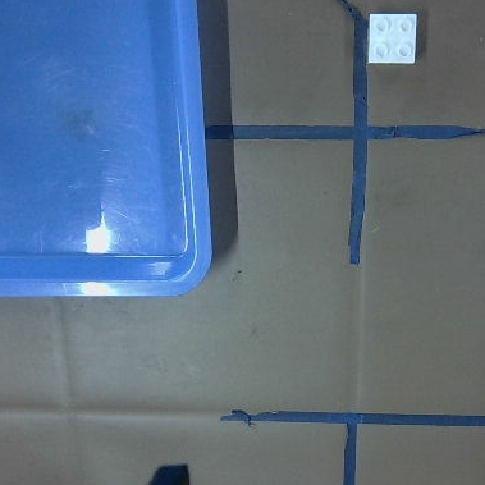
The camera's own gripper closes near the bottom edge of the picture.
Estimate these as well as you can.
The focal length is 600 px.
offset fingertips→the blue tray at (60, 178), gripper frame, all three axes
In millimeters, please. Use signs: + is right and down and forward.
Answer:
(-217, -88, 312)
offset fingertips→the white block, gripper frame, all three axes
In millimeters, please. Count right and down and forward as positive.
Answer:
(33, -186, 266)
